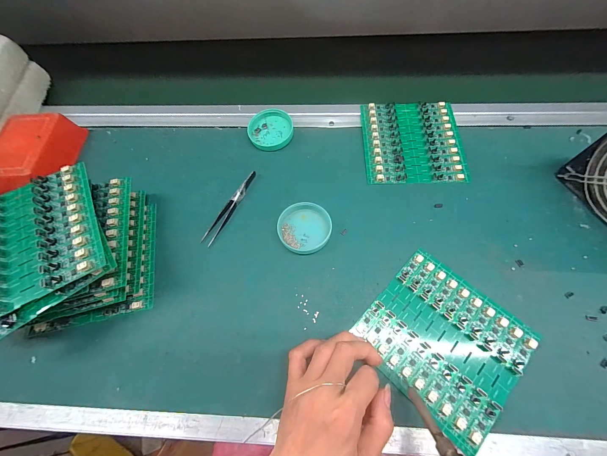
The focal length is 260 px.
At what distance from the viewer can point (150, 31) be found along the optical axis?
1.944 ft

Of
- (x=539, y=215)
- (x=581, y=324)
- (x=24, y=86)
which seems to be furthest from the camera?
(x=24, y=86)

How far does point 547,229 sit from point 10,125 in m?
0.736

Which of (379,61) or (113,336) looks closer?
(113,336)

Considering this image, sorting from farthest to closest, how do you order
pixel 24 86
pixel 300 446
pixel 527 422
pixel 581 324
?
pixel 24 86
pixel 581 324
pixel 527 422
pixel 300 446

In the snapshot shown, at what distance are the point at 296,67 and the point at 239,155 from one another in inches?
19.44

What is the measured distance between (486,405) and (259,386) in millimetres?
210

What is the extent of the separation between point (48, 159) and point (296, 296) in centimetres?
40.0

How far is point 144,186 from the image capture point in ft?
1.178

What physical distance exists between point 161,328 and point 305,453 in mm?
190

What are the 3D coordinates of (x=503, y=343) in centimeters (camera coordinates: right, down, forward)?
(19.8, 11.5, 25.4)

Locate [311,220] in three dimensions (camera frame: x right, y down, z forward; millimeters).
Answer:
(10, -9, 327)

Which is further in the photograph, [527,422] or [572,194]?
[572,194]

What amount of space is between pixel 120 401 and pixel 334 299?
0.236 meters

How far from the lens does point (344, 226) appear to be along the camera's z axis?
32.0 cm

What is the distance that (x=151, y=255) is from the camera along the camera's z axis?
317 mm

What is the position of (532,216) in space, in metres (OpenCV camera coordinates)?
(0.282, -0.014, 0.315)

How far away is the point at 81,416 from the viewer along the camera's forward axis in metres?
0.248

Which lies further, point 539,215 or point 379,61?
point 379,61

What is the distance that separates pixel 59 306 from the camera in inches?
9.96

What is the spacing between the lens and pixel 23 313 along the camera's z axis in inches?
9.11

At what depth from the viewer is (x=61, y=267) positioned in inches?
9.27

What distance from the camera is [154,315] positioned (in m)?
0.287
